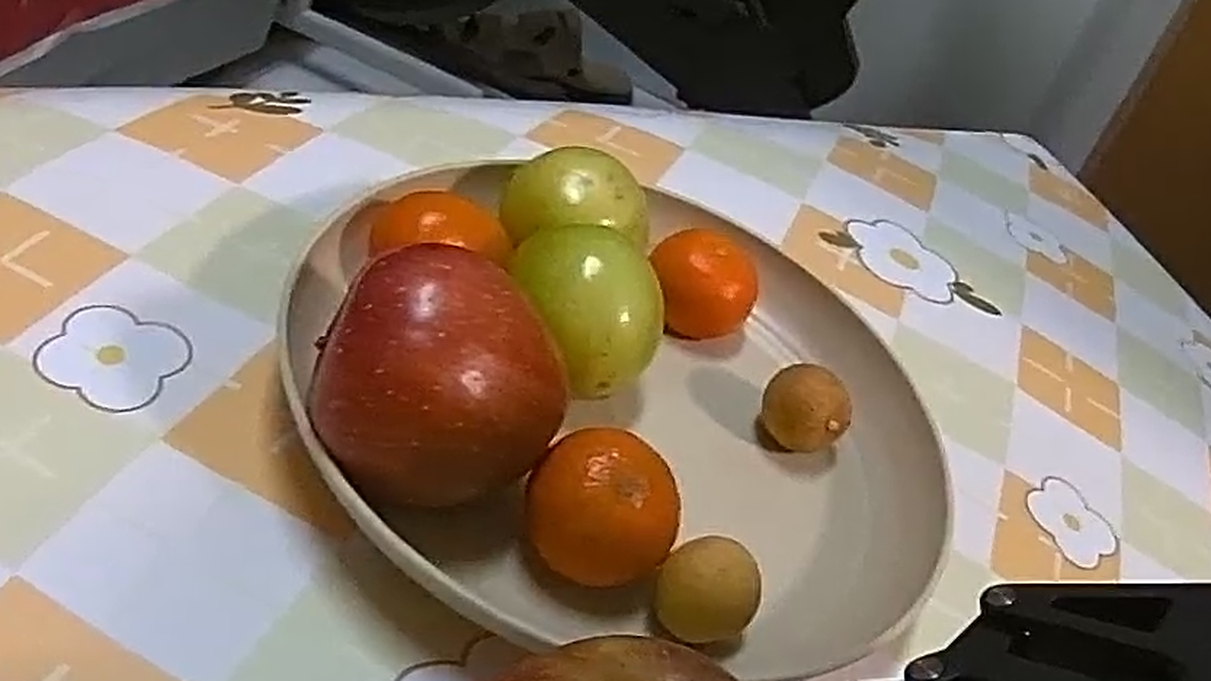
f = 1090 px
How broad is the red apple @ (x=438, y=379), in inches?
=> 2.2 inches or so.
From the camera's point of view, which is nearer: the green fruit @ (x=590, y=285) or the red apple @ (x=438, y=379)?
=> Looks like the red apple.
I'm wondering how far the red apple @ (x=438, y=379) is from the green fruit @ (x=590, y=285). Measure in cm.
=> I'd say 7.1 centimetres.
